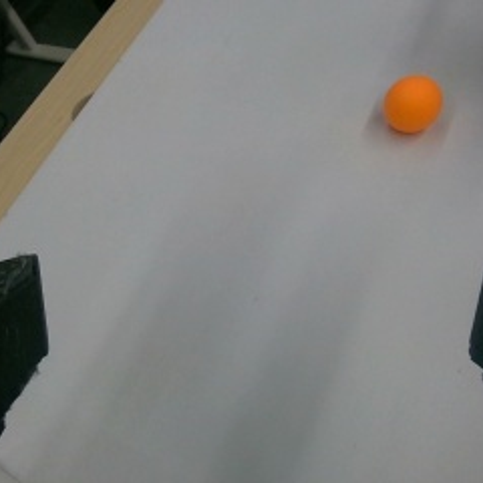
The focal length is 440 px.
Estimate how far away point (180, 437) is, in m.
0.268
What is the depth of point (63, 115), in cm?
47.5
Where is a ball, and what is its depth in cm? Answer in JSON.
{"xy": [415, 105], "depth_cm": 30.6}
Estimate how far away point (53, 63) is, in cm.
172.0
